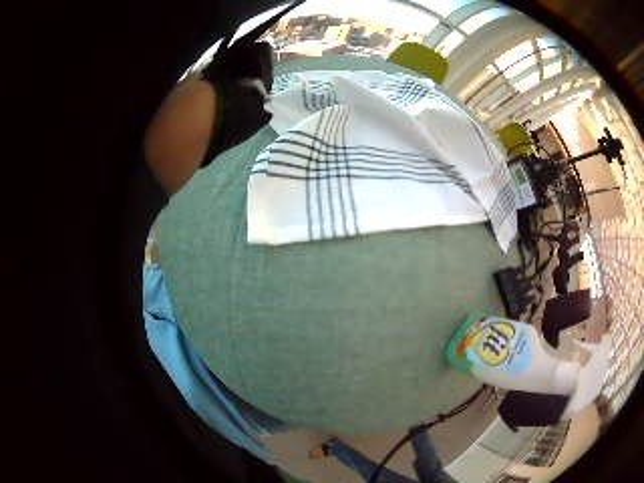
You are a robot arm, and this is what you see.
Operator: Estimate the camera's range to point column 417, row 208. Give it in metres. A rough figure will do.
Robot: It's roughly 0.20 metres from the lens.
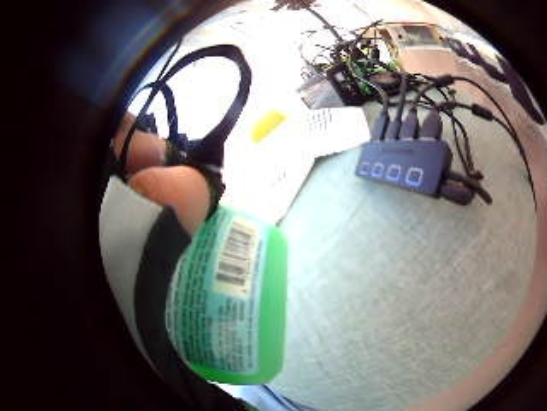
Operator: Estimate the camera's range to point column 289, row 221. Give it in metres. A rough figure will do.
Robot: It's roughly 0.20 metres from the lens.
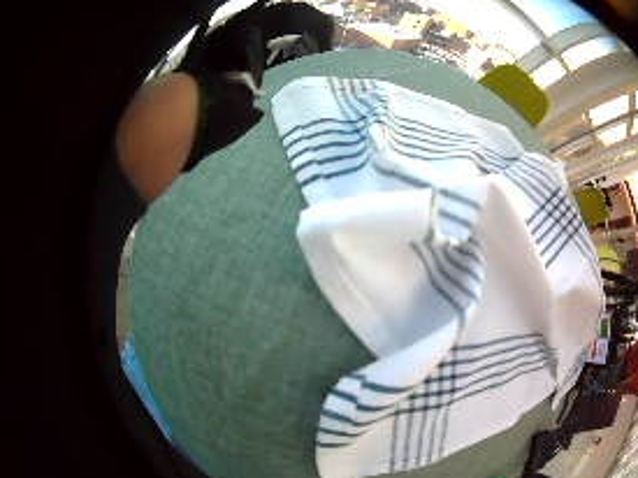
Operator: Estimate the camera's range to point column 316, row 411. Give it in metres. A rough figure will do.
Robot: It's roughly 0.09 metres from the lens.
